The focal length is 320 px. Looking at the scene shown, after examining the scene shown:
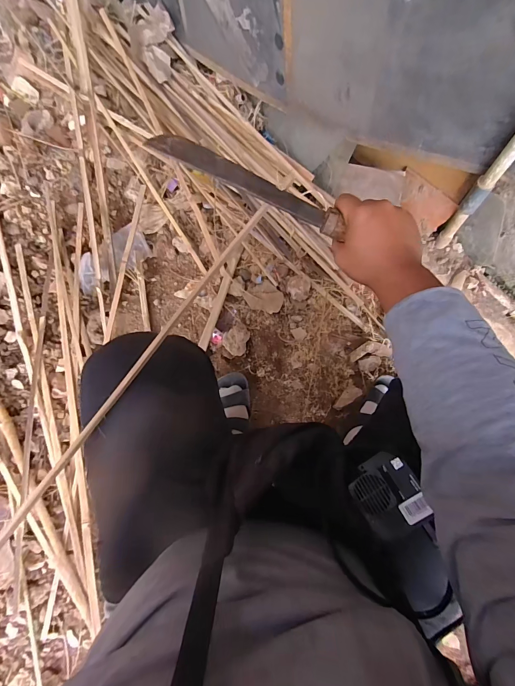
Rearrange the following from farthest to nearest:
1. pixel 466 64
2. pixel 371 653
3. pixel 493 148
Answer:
pixel 493 148 → pixel 466 64 → pixel 371 653

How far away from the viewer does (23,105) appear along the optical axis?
40.51 inches

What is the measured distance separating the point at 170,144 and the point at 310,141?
1.815ft

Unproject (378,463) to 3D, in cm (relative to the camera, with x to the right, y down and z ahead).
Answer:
(13.1, 13.0, 33.2)

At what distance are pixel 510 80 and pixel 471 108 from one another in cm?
6.1

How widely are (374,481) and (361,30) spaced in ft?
2.288

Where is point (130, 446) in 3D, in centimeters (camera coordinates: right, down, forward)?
(-14.9, 12.5, 39.0)

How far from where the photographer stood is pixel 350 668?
18.6 cm

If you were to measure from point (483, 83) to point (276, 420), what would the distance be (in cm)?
70.9

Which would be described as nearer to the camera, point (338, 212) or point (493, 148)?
point (338, 212)

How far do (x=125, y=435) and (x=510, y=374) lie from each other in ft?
1.307

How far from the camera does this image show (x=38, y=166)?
966mm

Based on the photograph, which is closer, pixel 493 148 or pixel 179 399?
pixel 179 399

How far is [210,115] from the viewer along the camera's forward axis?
898 mm

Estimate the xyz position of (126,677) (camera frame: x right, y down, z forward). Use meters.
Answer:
(-0.081, 0.211, 0.196)

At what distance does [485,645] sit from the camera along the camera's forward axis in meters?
0.190

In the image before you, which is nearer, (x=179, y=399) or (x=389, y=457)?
(x=389, y=457)

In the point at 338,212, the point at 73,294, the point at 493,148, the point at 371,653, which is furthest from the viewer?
the point at 73,294

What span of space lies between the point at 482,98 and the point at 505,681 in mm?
705

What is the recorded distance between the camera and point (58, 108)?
1018mm

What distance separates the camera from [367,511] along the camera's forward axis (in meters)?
0.321

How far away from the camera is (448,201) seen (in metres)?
0.719

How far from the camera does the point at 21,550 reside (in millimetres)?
698
